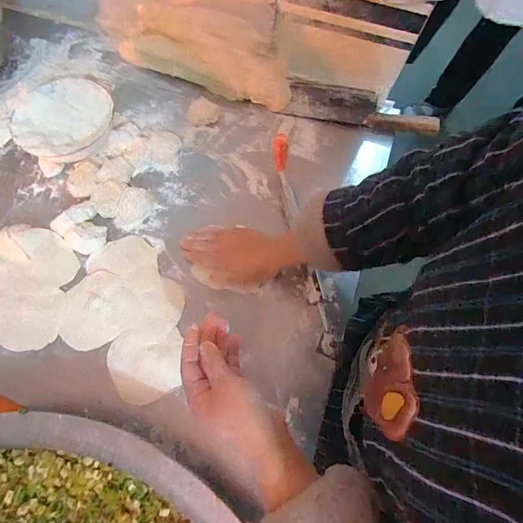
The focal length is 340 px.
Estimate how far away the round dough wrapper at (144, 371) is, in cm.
46.7
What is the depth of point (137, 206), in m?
0.560
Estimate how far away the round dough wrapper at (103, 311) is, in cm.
49.8
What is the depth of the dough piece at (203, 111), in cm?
65.2
